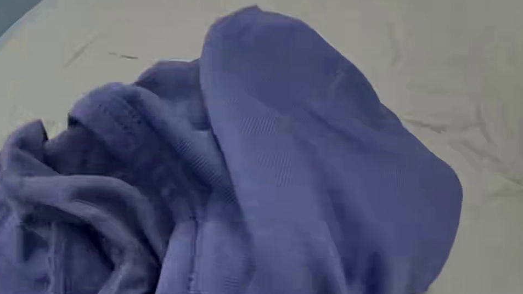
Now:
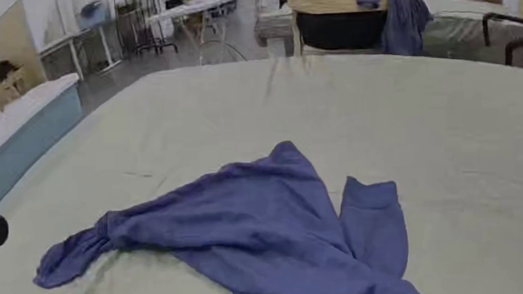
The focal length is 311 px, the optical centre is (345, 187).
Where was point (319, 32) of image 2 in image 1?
out of view
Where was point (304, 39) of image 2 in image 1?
out of view
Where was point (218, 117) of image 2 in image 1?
out of view
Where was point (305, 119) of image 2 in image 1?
out of view
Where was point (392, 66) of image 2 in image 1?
out of view
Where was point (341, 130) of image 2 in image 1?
out of view
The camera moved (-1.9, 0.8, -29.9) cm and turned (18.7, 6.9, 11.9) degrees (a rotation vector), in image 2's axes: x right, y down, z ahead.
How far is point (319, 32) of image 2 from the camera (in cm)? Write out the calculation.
Match in image 1: out of view, so can't triangulate
Depth by eye ≈ 121.6 cm
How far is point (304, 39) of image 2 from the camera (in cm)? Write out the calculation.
Match in image 1: out of view, so can't triangulate
Depth by eye ≈ 129.6 cm
